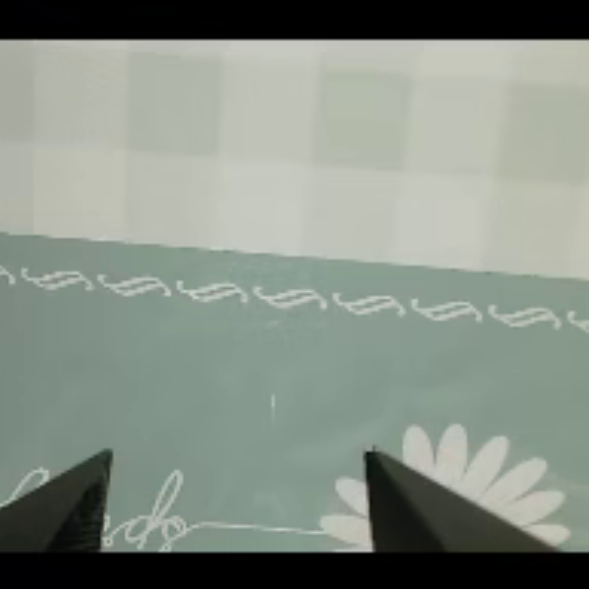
Q1. From the camera, how far is point (x=129, y=392)?
A1. The camera depth at point (x=129, y=392) is 32.2 cm.

Q2. What is the distance between the camera and point (x=505, y=392)?
A2. By my estimate, point (x=505, y=392) is 33.6 cm from the camera.

Q3. Between point (x=498, y=379) and point (x=544, y=349), what's the distance?
A3. Between point (x=498, y=379) and point (x=544, y=349), the distance is 2.5 cm.

Q4. Camera distance of point (x=498, y=379)?
A4. The distance from the camera to point (x=498, y=379) is 33.5 cm.

Q5. depth of point (x=544, y=349)
A5. The camera depth at point (x=544, y=349) is 33.4 cm.

Q6. what is distance of point (x=108, y=379) to the camera
A6. In camera coordinates, point (x=108, y=379) has a depth of 32.1 cm.

Q7. Tell me the distance between the camera and point (x=404, y=422).
A7. From the viewpoint of this photo, point (x=404, y=422) is 33.4 cm away.

Q8. distance from camera to point (x=340, y=151)?
A8. By my estimate, point (x=340, y=151) is 31.0 cm from the camera.

